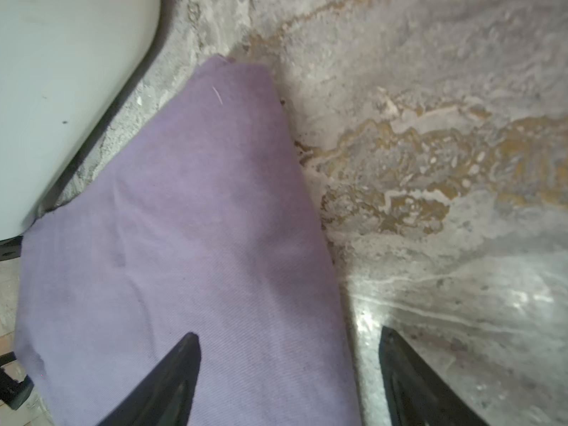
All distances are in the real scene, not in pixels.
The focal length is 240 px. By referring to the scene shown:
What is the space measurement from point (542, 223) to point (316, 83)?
0.09 meters

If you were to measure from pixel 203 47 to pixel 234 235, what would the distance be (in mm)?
101

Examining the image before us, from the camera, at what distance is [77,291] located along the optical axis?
0.20 m

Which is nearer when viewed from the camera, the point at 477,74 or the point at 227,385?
the point at 477,74

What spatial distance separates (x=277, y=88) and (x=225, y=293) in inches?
4.02

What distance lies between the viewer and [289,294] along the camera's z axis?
0.11m

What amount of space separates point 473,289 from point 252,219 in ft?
0.29

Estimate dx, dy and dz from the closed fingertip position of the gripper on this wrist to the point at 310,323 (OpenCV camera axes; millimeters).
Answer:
(12, -3, 10)

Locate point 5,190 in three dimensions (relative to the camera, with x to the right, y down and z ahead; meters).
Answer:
(-0.208, -0.016, 0.178)

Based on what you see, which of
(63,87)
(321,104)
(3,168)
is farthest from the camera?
(3,168)

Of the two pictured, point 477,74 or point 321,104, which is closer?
point 477,74

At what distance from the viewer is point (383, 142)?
94mm

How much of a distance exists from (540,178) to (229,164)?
107 millimetres

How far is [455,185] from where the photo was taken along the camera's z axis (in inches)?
3.34

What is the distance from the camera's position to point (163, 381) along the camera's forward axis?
0.07 meters

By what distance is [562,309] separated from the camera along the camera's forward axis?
0.249 feet

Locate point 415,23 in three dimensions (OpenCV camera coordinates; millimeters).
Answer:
(47, -63, 84)

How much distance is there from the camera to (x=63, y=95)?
0.13 meters

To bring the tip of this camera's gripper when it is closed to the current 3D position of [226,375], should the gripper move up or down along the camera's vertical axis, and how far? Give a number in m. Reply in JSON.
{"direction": "down", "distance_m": 0.038}

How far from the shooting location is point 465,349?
3.58 inches

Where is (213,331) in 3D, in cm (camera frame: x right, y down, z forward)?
(-4.1, 6.4, 13.9)

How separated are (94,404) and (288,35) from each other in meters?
0.29

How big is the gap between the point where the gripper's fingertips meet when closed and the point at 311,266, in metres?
0.03

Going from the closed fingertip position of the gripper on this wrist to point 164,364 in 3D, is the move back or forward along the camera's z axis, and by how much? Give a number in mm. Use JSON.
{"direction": "back", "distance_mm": 18}

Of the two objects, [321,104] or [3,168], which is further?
[3,168]

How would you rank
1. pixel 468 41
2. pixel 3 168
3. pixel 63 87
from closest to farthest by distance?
1. pixel 468 41
2. pixel 63 87
3. pixel 3 168

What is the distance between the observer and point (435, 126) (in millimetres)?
85
